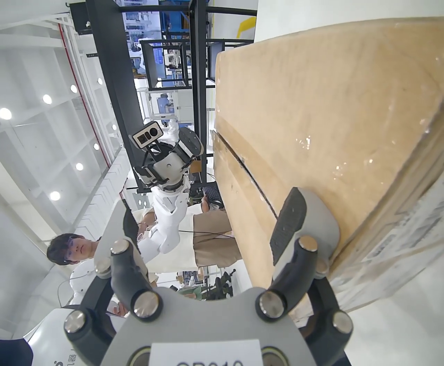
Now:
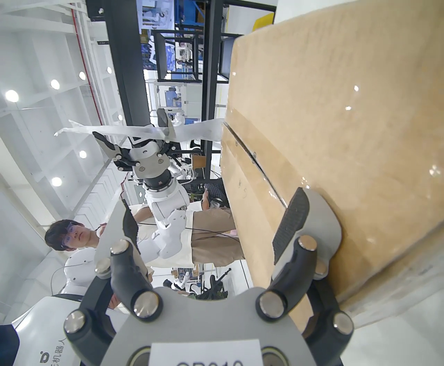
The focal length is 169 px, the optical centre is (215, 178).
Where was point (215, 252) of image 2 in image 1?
[218, 254]
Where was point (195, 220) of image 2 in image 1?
[196, 223]
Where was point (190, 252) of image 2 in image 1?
[193, 254]
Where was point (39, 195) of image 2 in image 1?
[38, 211]
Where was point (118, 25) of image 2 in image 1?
[106, 39]
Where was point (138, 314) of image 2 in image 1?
on the gripper
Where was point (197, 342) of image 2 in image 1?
on the gripper
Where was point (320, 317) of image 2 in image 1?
on the gripper
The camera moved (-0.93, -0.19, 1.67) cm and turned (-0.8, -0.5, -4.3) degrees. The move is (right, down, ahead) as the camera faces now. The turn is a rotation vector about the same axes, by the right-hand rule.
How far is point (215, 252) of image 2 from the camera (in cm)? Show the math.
Same point in image 1: (218, 254)
Lens distortion: small
With the camera's turn undone = (218, 254) rotated by (0.8, 0.5, 4.3) degrees = (214, 251)
Parallax in x = 214 - 215 = -1 px, too small to triangulate
Depth ≈ 96.0 cm
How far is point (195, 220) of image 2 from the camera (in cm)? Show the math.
Same point in image 1: (196, 223)
Lens distortion: small
With the camera's turn undone = (196, 223) rotated by (0.8, 0.5, 4.3) degrees = (194, 219)
Parallax in x = 194 - 195 = -1 px, too small to triangulate
Depth ≈ 98.9 cm
